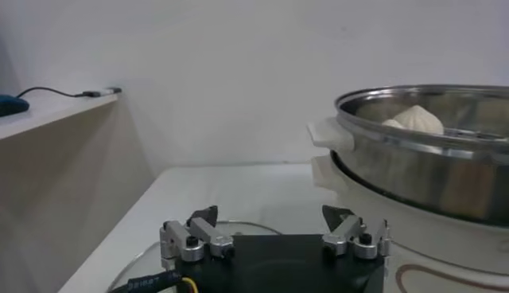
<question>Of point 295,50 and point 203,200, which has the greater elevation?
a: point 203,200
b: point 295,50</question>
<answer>b</answer>
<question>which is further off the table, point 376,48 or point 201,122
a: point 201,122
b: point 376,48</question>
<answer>b</answer>
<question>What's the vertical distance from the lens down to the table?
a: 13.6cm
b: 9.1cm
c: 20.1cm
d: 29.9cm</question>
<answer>d</answer>
